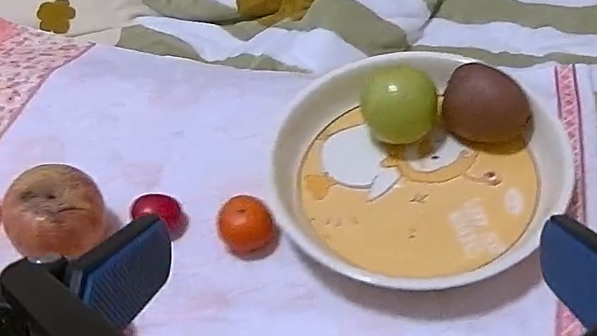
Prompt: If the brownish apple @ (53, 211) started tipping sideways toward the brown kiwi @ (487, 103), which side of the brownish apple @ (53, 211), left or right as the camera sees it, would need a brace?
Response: right

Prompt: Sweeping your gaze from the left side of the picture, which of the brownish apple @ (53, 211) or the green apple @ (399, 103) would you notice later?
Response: the green apple

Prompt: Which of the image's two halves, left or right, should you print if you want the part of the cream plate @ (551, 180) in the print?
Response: right

